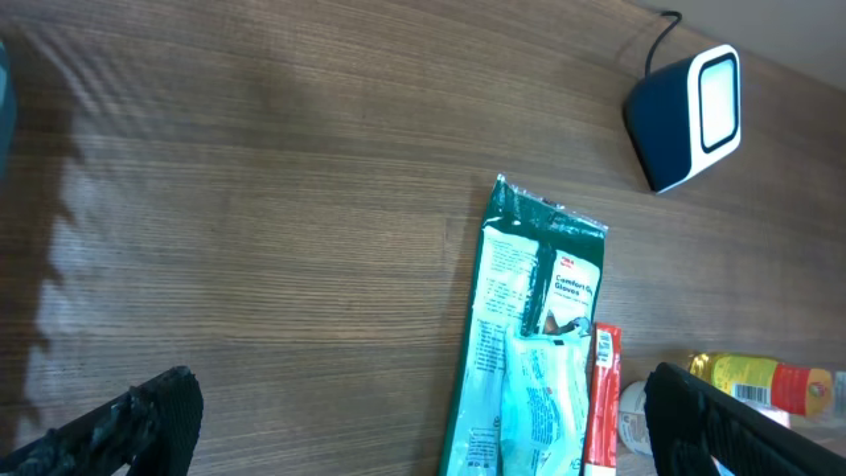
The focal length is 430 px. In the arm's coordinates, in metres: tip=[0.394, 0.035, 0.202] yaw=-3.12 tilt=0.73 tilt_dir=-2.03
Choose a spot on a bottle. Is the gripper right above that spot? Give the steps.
Bottle: pixel (768, 382)
Spot straight below the gripper: (299, 340)
Offset right in the image ≈ 0.400 m
Offset up in the image ≈ -0.040 m
Image right, in the arm's axes = (cos(yaw), sin(yaw)) = (cos(-3.12), sin(-3.12)) = (-1.000, -0.022)
Image up, in the arm's axes = (-sin(yaw), cos(yaw)) = (0.022, -1.000)
Move = offset right × image right + offset up × image up = 0.400 × (-1.000, -0.022) + (-0.040) × (0.022, -1.000) = (-0.401, 0.031) m
Target = tip + move = (0.394, 0.035) + (-0.401, 0.031) = (-0.007, 0.066) m
Length of the move = √((-0.401)² + 0.031²) = 0.402 m
Lined up (within 0.02 m)? 0.402 ≥ 0.02, so no
